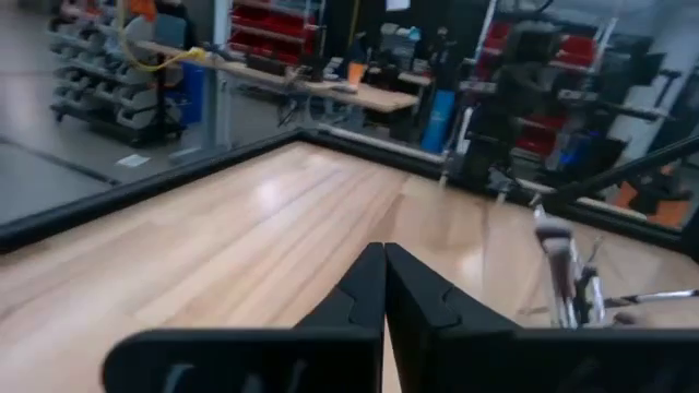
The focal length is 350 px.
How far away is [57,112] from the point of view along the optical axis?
9.720 ft

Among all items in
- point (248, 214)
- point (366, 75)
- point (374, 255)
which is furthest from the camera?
point (366, 75)

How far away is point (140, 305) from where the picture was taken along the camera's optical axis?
0.272 metres

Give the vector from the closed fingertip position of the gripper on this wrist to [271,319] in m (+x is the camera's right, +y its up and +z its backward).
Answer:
(-0.075, -0.078, -0.175)

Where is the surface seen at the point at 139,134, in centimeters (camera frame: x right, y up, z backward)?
(-164.8, 50.1, -271.5)

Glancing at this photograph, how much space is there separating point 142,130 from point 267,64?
130.6cm

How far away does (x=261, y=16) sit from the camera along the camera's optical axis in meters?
4.737

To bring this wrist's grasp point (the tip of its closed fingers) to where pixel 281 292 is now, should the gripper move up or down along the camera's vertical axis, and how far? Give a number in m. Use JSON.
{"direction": "down", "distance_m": 0.064}

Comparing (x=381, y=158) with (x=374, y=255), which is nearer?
(x=374, y=255)

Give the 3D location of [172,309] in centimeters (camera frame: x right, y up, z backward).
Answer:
(-14.0, -8.5, -27.3)

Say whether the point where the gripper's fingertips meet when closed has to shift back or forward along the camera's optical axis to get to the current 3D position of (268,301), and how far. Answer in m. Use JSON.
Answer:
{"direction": "forward", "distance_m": 0.193}

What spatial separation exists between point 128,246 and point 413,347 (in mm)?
345

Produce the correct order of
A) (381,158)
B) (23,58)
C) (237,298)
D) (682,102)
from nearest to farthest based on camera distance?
1. (237,298)
2. (381,158)
3. (682,102)
4. (23,58)

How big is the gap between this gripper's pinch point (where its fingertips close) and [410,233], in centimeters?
36.3

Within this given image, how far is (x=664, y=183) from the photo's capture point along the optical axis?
9.028 feet

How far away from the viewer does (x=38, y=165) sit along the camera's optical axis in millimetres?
2168

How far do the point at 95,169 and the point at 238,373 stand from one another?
2.745 m

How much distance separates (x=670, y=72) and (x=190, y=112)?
4.269 metres

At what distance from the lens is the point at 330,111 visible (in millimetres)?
2664

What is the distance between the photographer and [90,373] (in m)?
0.216

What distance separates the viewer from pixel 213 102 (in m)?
2.731

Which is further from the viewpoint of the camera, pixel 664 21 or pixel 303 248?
pixel 664 21

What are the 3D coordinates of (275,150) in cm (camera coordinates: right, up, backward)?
(-14.4, 9.3, -66.3)

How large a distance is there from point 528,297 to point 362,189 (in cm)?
28.7

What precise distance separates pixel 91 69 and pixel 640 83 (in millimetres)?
4578

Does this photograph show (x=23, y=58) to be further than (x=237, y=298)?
Yes

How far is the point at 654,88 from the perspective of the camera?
10.276 ft
